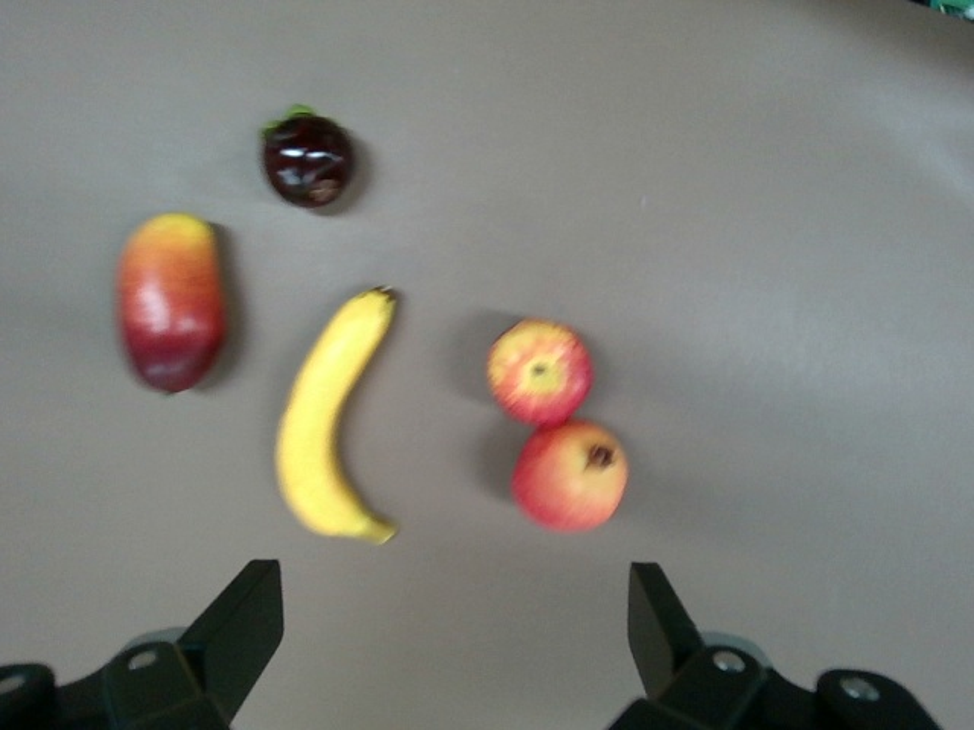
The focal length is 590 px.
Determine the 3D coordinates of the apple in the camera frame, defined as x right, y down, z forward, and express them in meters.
(0.031, -0.001, 0.382)
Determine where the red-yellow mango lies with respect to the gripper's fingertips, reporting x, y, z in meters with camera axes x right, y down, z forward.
(-0.196, -0.108, 0.214)
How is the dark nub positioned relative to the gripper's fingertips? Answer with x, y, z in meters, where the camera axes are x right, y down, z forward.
(0.083, -0.008, 0.220)
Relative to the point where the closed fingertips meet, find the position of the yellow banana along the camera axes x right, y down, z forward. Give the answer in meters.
(-0.104, -0.029, 0.248)
